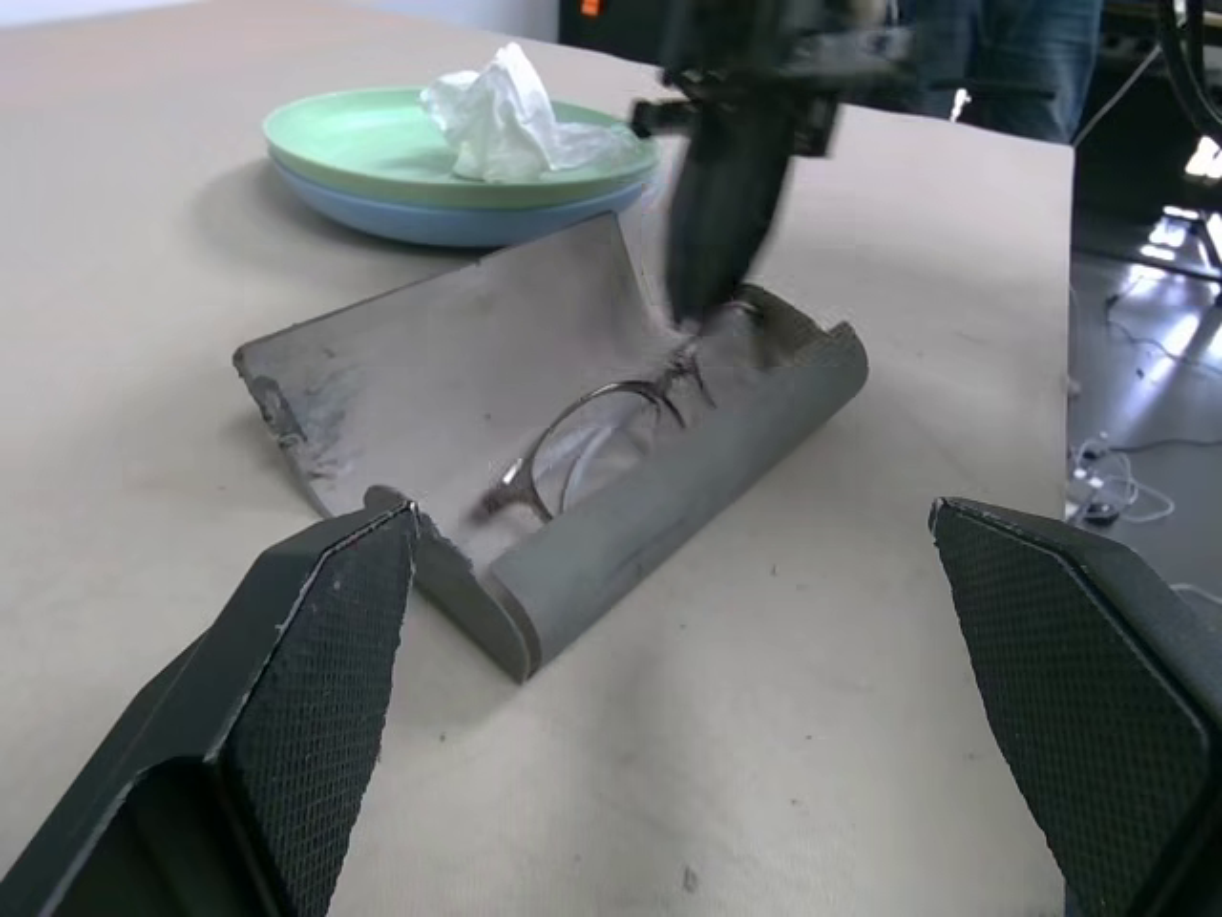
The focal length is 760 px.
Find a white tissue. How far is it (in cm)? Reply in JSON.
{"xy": [493, 115], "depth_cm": 34.2}
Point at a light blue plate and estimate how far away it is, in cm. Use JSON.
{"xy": [451, 228], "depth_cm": 31.3}
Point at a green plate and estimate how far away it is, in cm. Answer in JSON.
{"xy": [367, 142], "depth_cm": 39.6}
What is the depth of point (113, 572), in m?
0.18
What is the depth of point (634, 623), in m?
0.18
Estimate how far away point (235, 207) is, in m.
0.35
